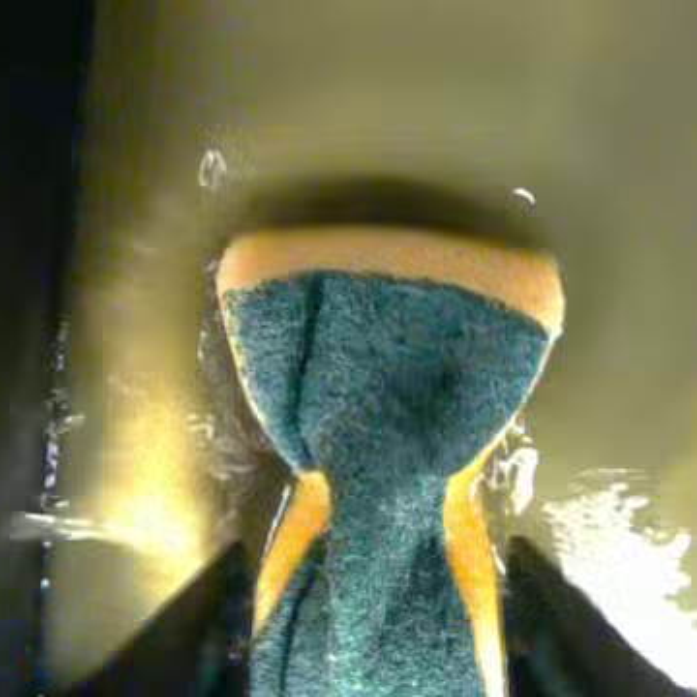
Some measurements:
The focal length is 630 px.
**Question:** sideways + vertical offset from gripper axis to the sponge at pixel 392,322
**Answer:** 0.2 cm right, 3.4 cm up

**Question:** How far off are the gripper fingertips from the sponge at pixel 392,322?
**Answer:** 3.8 cm

